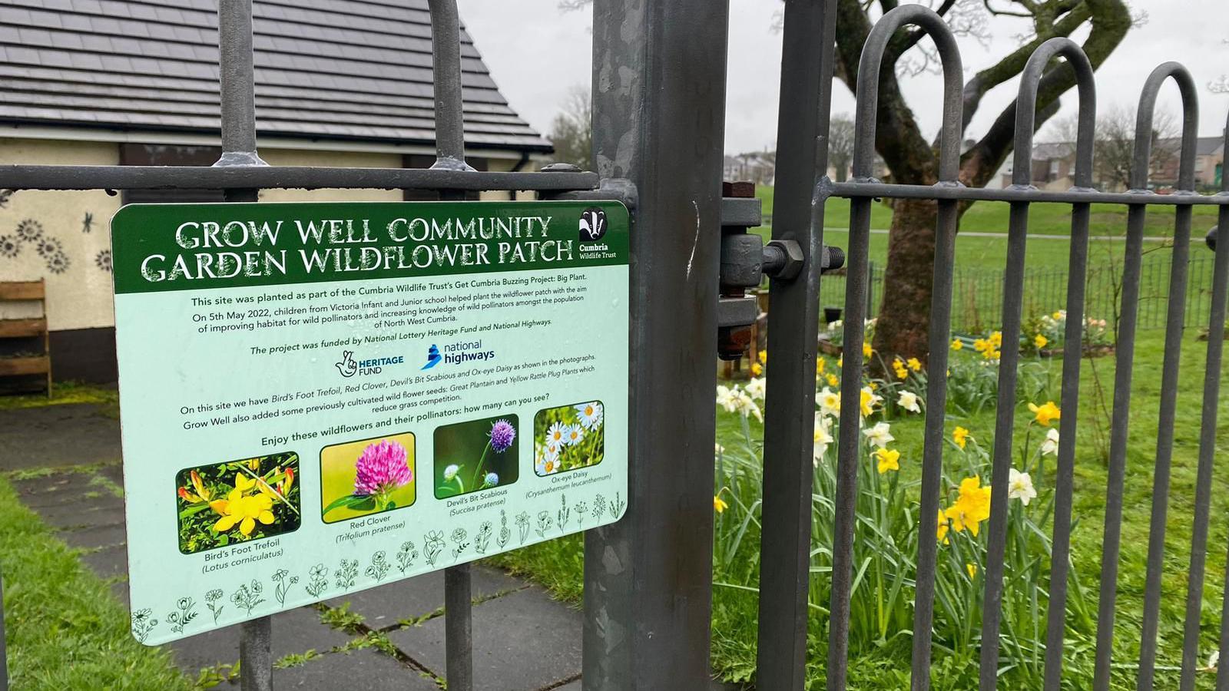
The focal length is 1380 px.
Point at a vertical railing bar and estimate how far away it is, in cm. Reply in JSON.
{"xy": [857, 335], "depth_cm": 122.9}
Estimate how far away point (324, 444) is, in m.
0.933
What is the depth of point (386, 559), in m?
0.976
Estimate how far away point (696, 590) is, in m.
1.155
